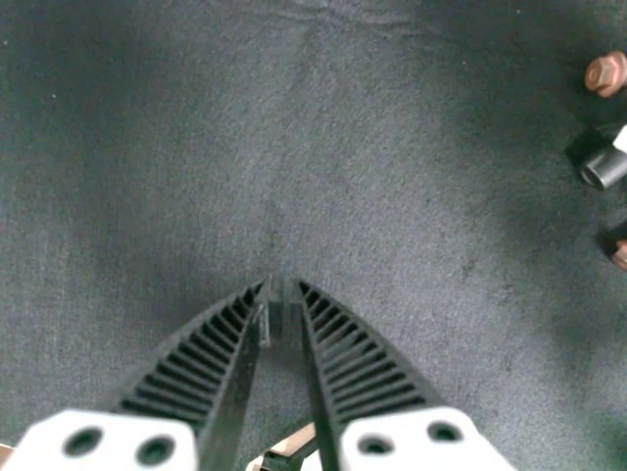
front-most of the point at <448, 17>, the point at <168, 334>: The point at <448, 17>.
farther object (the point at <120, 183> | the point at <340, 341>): The point at <120, 183>.
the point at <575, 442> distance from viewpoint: 0.25 meters.
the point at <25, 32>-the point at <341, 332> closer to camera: The point at <341, 332>.
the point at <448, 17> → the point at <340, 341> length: 0.18 meters.
